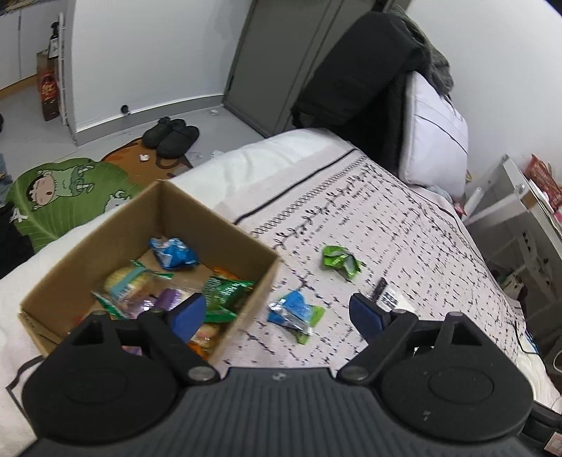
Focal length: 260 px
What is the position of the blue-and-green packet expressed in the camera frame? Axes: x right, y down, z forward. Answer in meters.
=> (0.019, 0.086, 0.270)
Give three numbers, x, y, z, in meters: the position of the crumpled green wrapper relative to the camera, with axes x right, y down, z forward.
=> (0.081, 0.035, 0.336)
